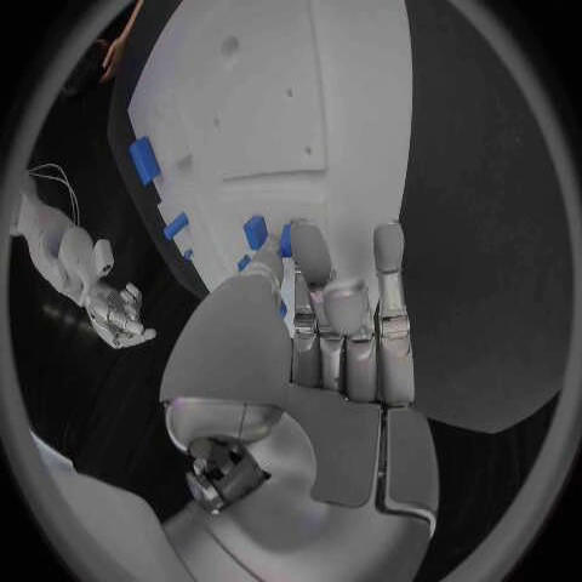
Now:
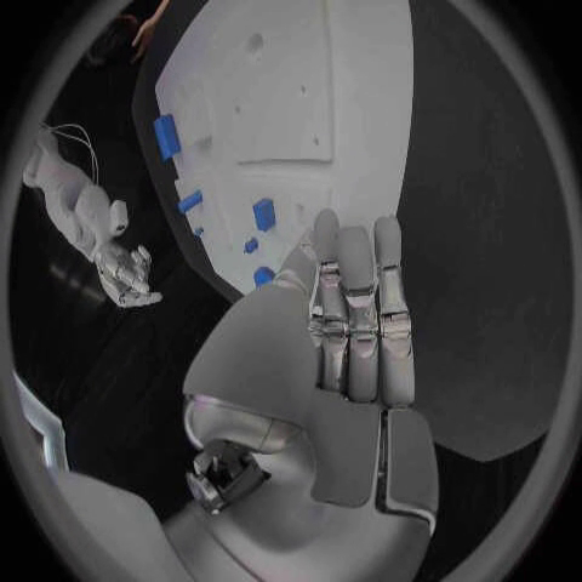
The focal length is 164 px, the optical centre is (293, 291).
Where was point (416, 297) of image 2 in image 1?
[420, 296]
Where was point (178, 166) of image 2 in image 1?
[160, 190]
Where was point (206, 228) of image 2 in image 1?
[196, 250]
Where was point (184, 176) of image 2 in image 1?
[167, 199]
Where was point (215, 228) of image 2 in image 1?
[205, 250]
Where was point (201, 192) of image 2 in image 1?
[187, 214]
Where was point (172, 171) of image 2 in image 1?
[154, 196]
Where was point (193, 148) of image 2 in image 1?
[173, 169]
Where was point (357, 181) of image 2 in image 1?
[354, 188]
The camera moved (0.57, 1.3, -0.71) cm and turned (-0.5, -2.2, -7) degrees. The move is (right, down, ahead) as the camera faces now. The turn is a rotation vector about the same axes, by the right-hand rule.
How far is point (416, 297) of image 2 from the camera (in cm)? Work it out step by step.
Same point in image 1: (420, 296)
Lens distortion: too large to triangulate
Depth by eye ≈ 12.8 cm
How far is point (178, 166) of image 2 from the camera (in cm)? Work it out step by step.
Same point in image 1: (160, 190)
Lens distortion: too large to triangulate
Depth by eye ≈ 23.7 cm
